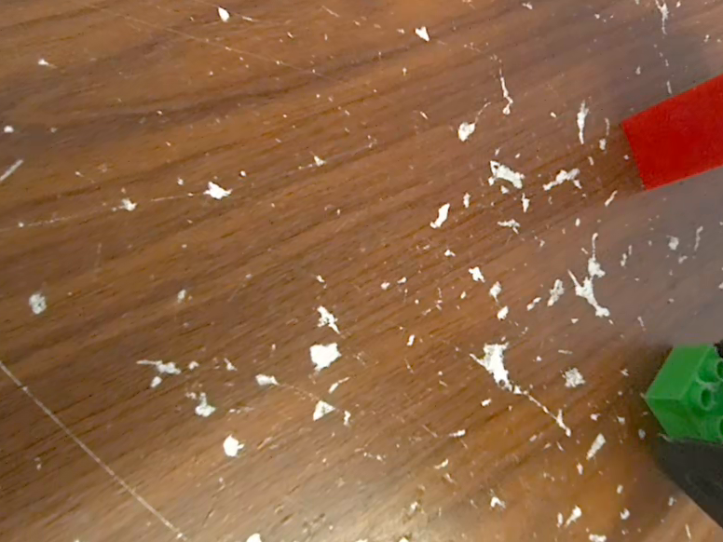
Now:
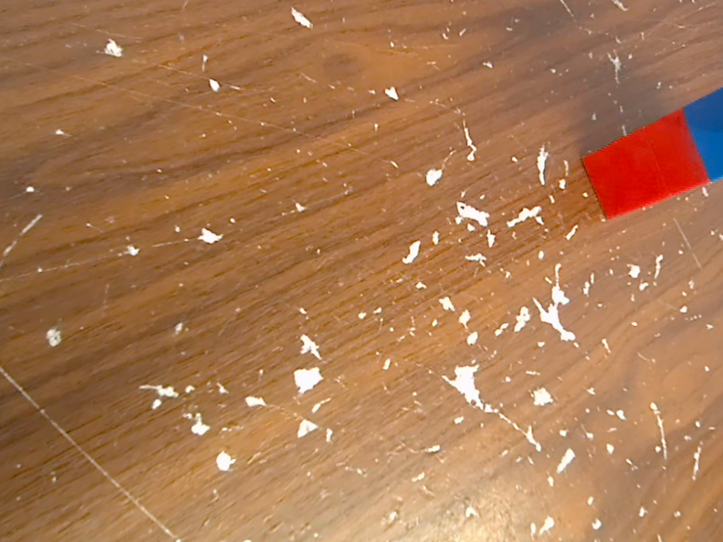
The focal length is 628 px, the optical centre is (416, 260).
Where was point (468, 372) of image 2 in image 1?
[497, 349]
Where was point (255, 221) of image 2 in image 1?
[269, 175]
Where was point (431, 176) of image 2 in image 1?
[463, 130]
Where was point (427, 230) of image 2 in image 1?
[457, 191]
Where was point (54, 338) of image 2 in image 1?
[38, 305]
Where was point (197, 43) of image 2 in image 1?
out of view
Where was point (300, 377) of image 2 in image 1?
[316, 353]
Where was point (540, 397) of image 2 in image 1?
[572, 378]
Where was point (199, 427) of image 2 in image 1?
[204, 408]
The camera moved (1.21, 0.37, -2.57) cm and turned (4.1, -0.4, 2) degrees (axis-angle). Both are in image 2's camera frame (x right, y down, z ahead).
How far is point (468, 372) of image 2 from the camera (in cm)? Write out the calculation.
Match in image 1: (497, 349)
Lens distortion: small, but non-square pixels can throw off triangulation
Depth by eye ≈ 25.8 cm
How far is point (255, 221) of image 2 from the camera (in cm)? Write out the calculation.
Match in image 1: (269, 175)
Lens distortion: small
With the camera's turn undone = (269, 175) rotated by (-4.1, 0.4, -2) degrees = (273, 226)
Disparity in x = 273 - 255 = 18 px
Pixels from centre = 273 - 416 = -143 px
Depth = (focal length * move right - pixels from centre * move ahead) / disparity = (628 * 1.21 - (-143) * (-2.57)) / 18 = (759.88 - 367.51) / 18 = 392.37 / 18 = 21.8 cm
